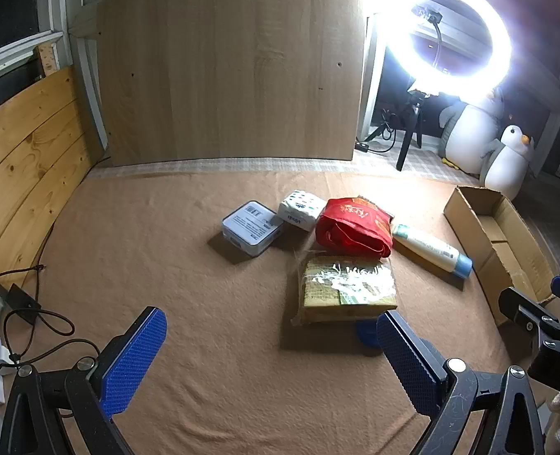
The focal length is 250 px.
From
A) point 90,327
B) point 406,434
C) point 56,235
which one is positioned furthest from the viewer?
point 56,235

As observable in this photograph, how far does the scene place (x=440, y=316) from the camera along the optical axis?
294 millimetres

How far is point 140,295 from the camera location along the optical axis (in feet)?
0.992

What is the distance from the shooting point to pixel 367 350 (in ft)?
0.875

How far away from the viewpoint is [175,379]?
0.232m

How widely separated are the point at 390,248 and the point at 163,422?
0.349 meters

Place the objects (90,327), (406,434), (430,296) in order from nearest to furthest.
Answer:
(406,434)
(90,327)
(430,296)

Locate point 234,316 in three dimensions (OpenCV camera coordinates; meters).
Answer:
(-0.054, 0.108, 0.293)

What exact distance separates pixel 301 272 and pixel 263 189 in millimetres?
187

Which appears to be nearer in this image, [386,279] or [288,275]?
[386,279]

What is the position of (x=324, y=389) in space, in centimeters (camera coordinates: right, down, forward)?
(5.0, 17.6, 23.5)

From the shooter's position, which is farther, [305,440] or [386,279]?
[386,279]

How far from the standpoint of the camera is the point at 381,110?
559 mm

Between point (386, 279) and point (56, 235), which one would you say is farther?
point (56, 235)

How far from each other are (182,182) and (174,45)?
0.289 meters

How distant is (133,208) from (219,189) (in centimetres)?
16.9

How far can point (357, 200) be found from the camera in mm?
375

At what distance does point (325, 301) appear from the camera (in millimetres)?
270

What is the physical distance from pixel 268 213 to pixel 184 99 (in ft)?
1.021

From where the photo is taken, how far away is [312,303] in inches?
10.57

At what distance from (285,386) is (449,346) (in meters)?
0.225

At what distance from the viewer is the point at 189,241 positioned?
1.222 feet

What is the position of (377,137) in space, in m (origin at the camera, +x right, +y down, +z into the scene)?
(0.271, -0.250, 0.647)
